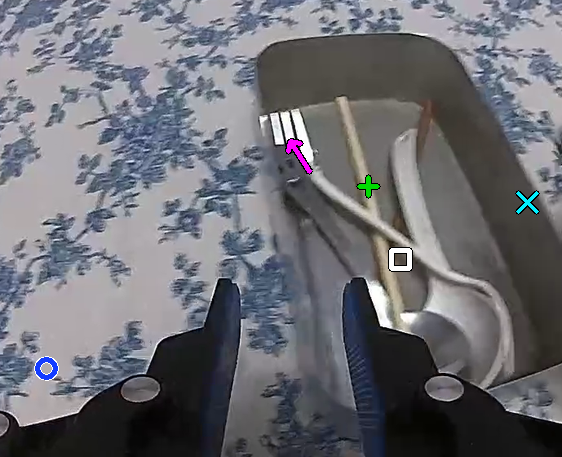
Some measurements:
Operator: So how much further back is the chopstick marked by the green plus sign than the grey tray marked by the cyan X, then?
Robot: Approximately 4.8 centimeters.
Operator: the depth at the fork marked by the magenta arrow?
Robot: Approximately 28.2 centimeters.
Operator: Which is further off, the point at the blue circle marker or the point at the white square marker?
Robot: The point at the white square marker.
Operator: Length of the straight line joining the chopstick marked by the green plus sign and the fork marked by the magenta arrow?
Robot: Approximately 5.1 centimeters.
